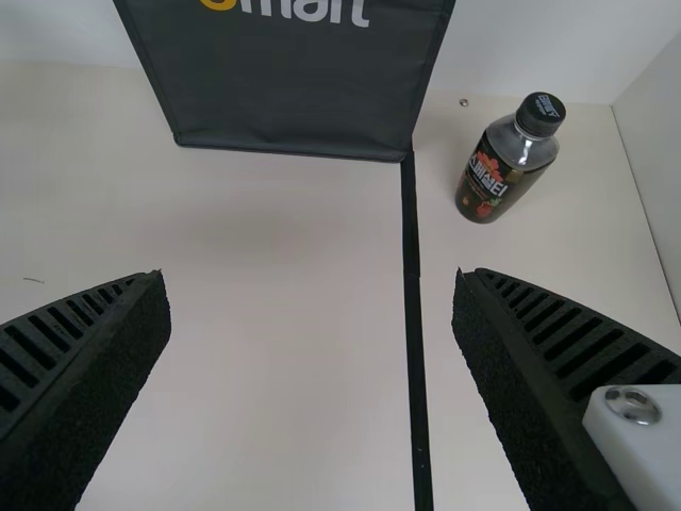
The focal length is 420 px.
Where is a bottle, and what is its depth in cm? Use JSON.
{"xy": [516, 148], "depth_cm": 39.5}
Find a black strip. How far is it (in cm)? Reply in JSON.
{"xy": [410, 218], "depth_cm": 50.3}
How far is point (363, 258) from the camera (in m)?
0.477
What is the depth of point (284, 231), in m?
0.485
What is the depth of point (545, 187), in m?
0.536
